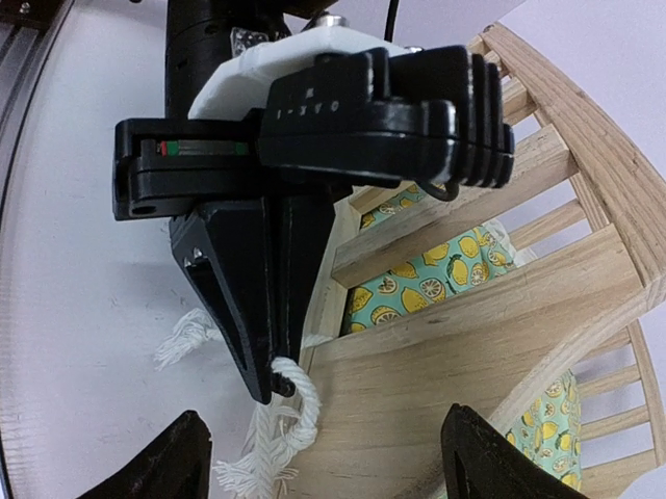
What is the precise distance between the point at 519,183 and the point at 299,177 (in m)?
0.10

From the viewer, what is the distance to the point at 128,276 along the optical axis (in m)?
0.25

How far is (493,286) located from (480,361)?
2.9 centimetres

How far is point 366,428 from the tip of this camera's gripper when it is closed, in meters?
0.04

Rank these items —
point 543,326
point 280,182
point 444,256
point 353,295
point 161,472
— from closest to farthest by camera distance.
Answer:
1. point 161,472
2. point 543,326
3. point 280,182
4. point 353,295
5. point 444,256

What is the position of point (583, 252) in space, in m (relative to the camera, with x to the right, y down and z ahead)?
(0.085, 0.000, 0.097)

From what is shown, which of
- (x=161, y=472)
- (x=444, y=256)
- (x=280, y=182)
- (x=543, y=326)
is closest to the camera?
(x=161, y=472)

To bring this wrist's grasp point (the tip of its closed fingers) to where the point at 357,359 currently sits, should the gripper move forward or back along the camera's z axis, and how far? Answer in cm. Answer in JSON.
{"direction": "forward", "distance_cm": 5.8}

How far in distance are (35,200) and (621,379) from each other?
29.82 inches

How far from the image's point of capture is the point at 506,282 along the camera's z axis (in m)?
0.12

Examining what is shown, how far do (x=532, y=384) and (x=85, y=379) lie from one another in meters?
0.25

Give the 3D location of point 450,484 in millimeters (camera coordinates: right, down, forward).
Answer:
(36, 68, 84)

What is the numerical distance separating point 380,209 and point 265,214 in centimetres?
16.2

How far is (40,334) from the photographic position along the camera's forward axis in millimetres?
181

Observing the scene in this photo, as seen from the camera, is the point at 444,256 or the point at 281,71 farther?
the point at 444,256

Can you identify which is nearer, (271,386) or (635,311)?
(635,311)

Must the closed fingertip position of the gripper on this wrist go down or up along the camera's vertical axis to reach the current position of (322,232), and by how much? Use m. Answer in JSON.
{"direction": "up", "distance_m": 0.058}

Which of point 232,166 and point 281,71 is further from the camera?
point 232,166

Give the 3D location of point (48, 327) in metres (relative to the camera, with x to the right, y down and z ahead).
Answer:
(-0.186, 0.052, 0.187)

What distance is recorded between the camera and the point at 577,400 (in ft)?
1.18

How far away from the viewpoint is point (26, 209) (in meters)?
0.20

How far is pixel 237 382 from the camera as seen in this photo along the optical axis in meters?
0.27

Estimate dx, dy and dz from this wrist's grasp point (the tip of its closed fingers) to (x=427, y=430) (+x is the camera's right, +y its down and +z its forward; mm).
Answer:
(33, 8, 9)

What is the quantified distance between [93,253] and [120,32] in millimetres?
295

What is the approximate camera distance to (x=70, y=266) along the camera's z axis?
0.21m

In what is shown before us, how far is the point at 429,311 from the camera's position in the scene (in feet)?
0.45

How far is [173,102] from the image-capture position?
0.13m
